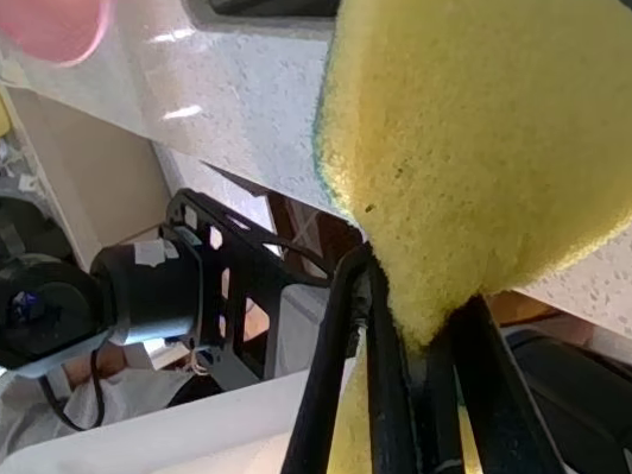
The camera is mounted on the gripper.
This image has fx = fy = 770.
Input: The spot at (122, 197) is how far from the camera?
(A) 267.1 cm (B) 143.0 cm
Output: (B)
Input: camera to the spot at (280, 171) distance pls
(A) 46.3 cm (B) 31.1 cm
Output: (A)
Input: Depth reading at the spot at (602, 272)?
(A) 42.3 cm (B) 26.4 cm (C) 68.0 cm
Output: (B)
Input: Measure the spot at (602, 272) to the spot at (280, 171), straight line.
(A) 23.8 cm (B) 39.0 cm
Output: (A)
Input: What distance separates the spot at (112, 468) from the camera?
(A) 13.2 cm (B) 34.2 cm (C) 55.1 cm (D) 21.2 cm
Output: (B)
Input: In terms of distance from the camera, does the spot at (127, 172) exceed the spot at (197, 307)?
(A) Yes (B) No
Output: (A)
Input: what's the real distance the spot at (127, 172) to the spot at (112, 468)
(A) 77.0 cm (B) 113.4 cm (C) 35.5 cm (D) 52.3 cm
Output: (B)
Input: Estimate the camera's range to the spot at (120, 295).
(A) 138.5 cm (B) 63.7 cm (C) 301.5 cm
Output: (B)
